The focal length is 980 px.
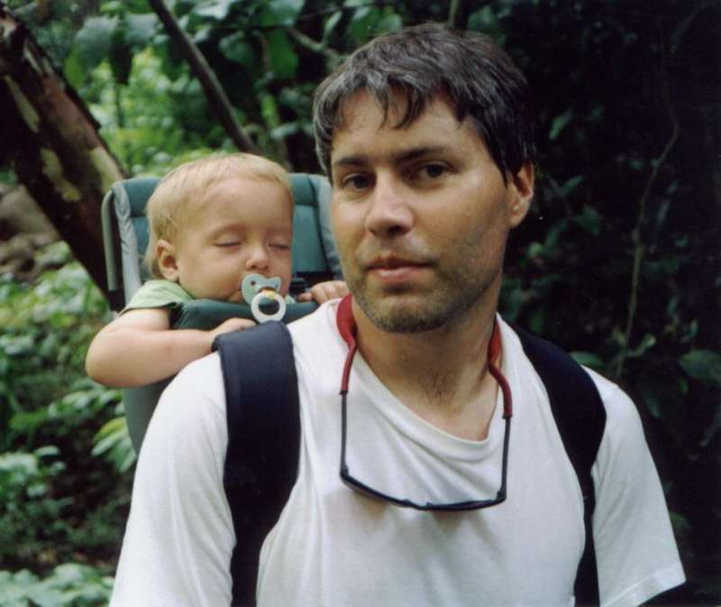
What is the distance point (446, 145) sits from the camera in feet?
5.07

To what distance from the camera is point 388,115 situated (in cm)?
154

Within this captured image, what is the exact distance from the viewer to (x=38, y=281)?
6473 mm

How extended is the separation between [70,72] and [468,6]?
50.6 inches

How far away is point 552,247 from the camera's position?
10.5 feet

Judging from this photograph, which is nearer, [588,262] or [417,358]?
[417,358]

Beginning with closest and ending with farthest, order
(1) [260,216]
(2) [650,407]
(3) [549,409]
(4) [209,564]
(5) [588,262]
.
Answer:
(4) [209,564], (3) [549,409], (1) [260,216], (2) [650,407], (5) [588,262]

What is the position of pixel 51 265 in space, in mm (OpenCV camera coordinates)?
(-2124, -260, 6738)

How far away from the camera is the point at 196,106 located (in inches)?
205

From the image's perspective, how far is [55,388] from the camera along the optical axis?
18.8 feet

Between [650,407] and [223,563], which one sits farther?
[650,407]

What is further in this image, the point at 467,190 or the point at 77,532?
the point at 77,532

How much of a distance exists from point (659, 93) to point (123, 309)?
5.92 ft

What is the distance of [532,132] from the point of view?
5.85 feet

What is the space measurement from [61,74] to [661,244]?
1.89 m

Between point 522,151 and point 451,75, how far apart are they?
23 centimetres

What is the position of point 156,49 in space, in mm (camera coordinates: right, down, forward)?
(-650, -809, 3117)

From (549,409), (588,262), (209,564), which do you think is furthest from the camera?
(588,262)

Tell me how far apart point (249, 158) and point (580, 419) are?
0.88 m

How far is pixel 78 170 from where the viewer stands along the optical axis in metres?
2.88

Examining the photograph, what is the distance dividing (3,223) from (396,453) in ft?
20.5

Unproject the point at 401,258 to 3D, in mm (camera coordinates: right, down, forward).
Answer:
(64, -70, 1517)

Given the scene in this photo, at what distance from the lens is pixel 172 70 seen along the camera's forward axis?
3.21 m
